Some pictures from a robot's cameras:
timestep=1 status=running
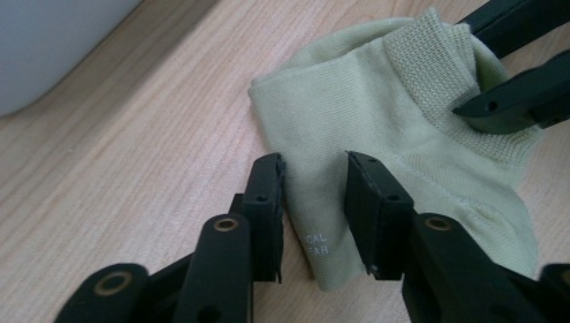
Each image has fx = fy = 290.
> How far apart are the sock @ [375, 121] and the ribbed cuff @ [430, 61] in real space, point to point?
approx. 26 millimetres
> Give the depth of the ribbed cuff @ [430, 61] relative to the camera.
approx. 95 millimetres
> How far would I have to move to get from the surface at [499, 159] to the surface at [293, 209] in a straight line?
approx. 73 millimetres
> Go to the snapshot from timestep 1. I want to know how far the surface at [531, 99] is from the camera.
approx. 74 millimetres
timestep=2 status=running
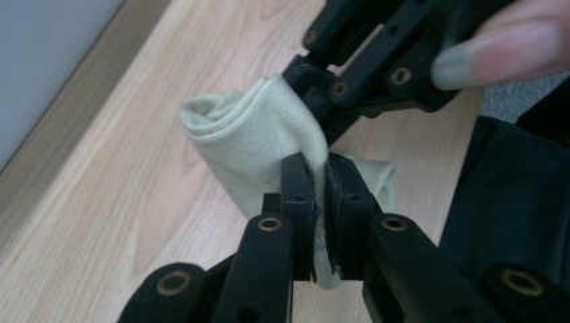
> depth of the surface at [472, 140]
approx. 234 millimetres
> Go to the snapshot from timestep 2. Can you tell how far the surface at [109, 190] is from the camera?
approx. 147 millimetres
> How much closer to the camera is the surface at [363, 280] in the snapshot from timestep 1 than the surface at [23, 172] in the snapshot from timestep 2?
38 millimetres
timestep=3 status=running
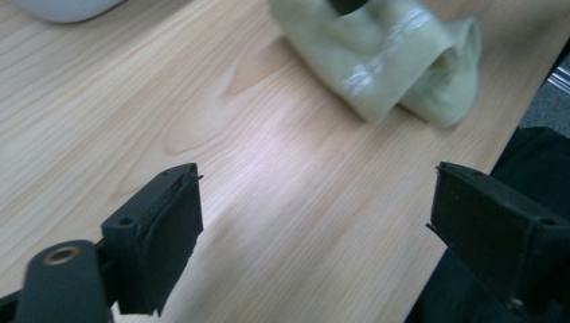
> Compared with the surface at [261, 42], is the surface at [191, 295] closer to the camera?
yes
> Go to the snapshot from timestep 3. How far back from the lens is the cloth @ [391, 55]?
approx. 137 millimetres
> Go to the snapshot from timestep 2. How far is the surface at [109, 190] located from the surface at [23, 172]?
approx. 46 millimetres
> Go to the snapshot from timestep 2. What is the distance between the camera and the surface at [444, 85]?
approx. 82 millimetres
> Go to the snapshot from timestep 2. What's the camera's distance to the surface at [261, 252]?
approx. 60 millimetres
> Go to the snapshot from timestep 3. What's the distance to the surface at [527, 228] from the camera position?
approx. 64 millimetres
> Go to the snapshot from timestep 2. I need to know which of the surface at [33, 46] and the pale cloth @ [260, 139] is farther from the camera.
the surface at [33, 46]
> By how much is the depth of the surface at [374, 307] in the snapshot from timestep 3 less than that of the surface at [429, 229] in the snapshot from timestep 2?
24 millimetres
